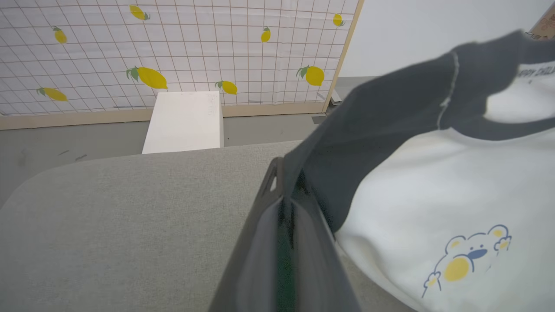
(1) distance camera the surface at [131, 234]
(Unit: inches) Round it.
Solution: 10in
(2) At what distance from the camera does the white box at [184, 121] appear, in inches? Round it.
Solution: 27in
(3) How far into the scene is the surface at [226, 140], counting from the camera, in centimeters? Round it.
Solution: 83cm
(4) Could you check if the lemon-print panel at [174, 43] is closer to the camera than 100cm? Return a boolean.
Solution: true
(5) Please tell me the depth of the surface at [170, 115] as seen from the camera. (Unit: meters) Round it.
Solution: 0.69m
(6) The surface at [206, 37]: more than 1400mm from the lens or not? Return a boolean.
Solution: false
